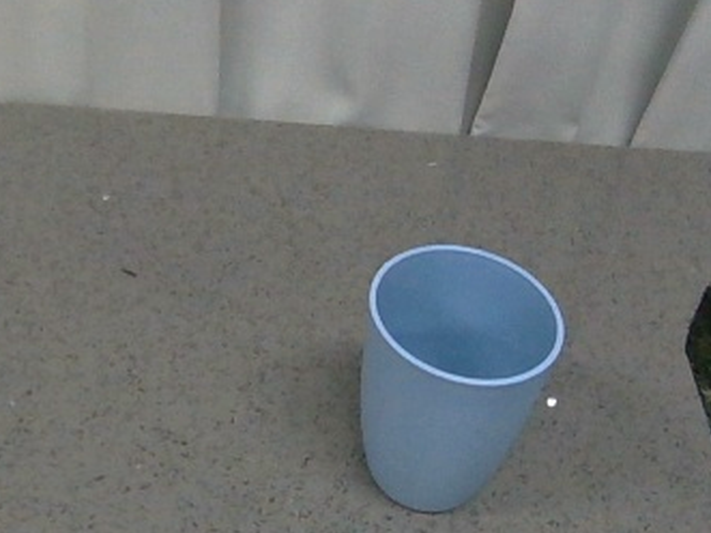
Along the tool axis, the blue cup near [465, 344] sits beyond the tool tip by two hundred twenty-four millimetres.
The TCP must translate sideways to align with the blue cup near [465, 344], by ninety-two millimetres to the right.
